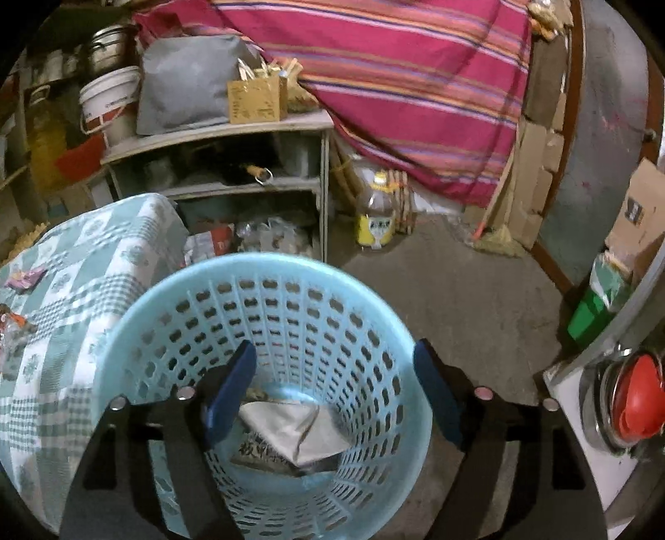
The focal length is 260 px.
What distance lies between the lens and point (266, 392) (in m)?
0.34

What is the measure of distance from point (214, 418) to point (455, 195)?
1405 millimetres

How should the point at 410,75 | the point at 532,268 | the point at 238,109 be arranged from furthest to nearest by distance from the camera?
1. the point at 532,268
2. the point at 410,75
3. the point at 238,109

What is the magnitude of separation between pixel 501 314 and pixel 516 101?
41.78 inches

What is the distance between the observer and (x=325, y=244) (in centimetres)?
85.3

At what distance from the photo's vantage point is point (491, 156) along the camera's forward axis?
3.402 feet

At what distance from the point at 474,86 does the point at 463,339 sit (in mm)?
1073

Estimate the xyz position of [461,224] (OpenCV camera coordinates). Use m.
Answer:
(0.734, -0.274, 1.320)

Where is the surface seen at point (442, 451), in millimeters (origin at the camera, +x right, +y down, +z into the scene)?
(278, 455, 489)

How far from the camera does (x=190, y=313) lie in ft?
0.74

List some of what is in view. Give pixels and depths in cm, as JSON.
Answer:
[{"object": "pale blue perforated plastic basket", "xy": [166, 299], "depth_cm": 19.7}]

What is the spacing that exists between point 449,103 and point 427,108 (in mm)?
119

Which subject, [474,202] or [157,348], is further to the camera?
[474,202]

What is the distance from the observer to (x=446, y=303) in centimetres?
89.8

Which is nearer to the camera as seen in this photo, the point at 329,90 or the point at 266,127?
the point at 266,127

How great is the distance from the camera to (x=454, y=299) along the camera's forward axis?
2.999 ft

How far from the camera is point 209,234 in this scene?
0.87 metres

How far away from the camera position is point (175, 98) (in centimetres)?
54.8
